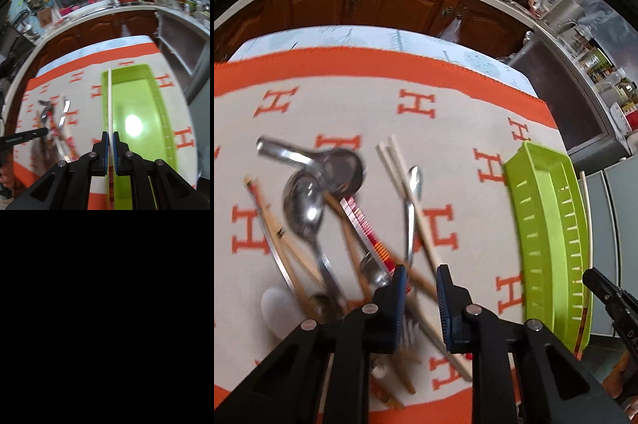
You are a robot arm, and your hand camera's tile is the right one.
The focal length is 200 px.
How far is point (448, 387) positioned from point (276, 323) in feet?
0.610

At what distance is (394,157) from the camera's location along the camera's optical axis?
0.194m

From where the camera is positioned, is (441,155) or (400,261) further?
(441,155)

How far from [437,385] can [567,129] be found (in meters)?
0.809

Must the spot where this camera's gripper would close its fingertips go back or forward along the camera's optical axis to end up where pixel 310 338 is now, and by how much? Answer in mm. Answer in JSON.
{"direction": "back", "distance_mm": 76}

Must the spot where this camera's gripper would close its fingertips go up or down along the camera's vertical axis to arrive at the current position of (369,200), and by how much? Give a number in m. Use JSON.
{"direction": "up", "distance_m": 0.051}

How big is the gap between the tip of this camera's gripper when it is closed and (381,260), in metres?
0.038

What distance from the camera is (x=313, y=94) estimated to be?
180 millimetres

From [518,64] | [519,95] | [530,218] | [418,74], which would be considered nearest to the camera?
[530,218]

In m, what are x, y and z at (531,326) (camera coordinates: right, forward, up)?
(0.044, 0.064, -0.046)

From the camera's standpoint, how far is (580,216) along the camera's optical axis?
0.775 ft

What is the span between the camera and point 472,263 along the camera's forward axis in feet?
0.645

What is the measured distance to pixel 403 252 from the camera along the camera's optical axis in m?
0.175

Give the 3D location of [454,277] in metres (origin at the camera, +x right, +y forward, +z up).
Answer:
(0.028, 0.186, -0.063)

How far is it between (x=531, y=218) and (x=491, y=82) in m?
0.262

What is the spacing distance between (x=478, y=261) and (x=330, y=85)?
0.883ft

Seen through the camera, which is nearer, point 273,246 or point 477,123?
point 273,246

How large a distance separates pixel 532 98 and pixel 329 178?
415 millimetres

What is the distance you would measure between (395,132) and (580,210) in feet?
0.908

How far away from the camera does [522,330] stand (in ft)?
0.213

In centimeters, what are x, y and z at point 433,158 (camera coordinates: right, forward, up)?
(0.8, 21.0, 5.7)

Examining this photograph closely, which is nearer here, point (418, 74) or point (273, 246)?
point (273, 246)

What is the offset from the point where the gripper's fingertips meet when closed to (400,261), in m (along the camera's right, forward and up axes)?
(-0.017, 0.042, -0.002)

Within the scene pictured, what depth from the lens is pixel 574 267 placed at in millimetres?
236

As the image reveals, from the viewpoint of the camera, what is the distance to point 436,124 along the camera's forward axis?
0.224 m

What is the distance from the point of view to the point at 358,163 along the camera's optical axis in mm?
160

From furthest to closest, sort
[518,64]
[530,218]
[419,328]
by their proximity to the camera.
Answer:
[518,64], [530,218], [419,328]
